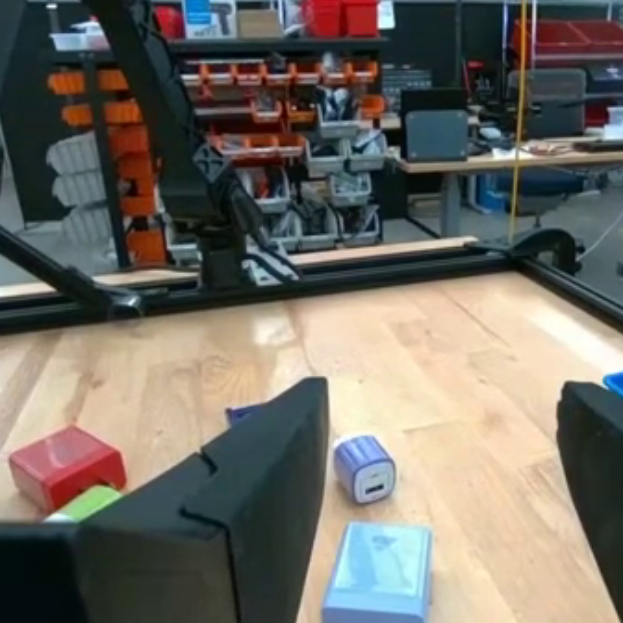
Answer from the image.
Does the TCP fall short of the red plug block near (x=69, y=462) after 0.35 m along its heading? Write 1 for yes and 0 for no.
0
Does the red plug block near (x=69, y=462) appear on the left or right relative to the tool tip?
left
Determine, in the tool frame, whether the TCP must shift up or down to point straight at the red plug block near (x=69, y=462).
down
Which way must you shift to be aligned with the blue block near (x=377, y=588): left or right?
left
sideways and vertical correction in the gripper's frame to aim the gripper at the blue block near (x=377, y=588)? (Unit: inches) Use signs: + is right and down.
-0.5, 6.3
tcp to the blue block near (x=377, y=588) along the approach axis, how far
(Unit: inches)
4.2
